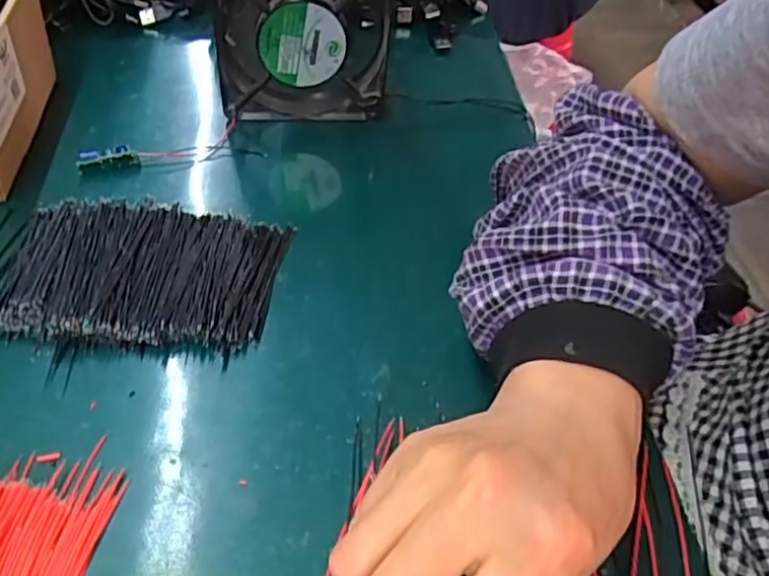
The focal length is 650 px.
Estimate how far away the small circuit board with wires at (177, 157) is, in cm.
46.7
